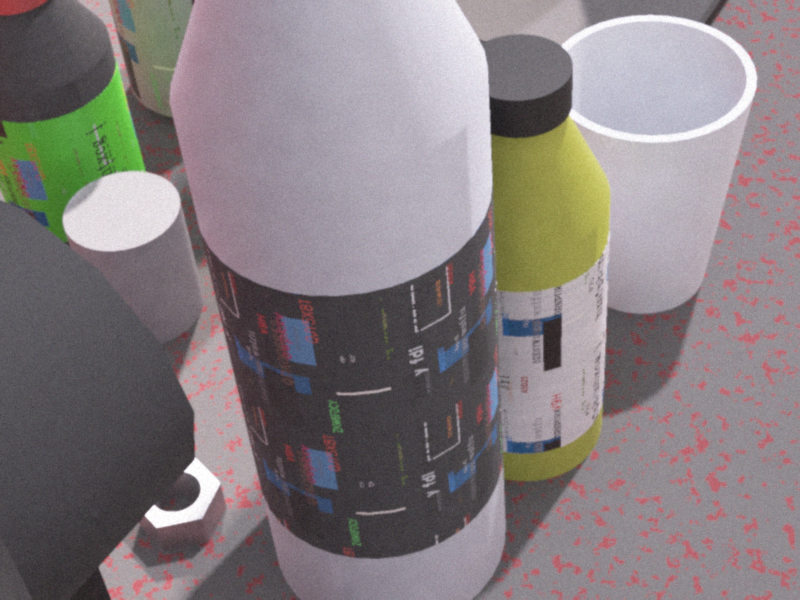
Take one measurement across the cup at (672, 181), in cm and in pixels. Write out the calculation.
Real size ≈ 10.5 cm
Edge pixels: (653, 16), (686, 300)
Size in the image = sqrt((686 - 653)^2 + (300 - 16)^2) = 286 px
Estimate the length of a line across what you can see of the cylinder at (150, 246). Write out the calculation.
Real size ≈ 6.1 cm
Edge pixels: (91, 183), (202, 302)
Size in the image = sqrt((202 - 91)^2 + (302 - 183)^2) = 163 px
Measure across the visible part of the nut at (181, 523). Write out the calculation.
Real size ≈ 2.8 cm
Edge pixels: (161, 546), (218, 481)
Size in the image = sqrt((218 - 161)^2 + (546 - 481)^2) = 86 px
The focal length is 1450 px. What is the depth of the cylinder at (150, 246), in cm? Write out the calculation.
Depth = focal length * real size / size in the image = 1450 * 6.1 / 163 = 54.3 cm
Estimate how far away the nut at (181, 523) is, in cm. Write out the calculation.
Depth = focal length * real size / size in the image = 1450 * 2.8 / 86 = 47.2 cm
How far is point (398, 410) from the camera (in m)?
0.378
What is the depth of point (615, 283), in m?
0.529
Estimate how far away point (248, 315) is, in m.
0.363
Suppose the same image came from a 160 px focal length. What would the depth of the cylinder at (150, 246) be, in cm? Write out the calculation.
Depth = focal length * real size / size in the image = 160 * 6.1 / 163 = 6.0 cm
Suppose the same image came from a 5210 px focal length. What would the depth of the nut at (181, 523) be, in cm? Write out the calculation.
Depth = focal length * real size / size in the image = 5210 * 2.8 / 86 = 169.6 cm
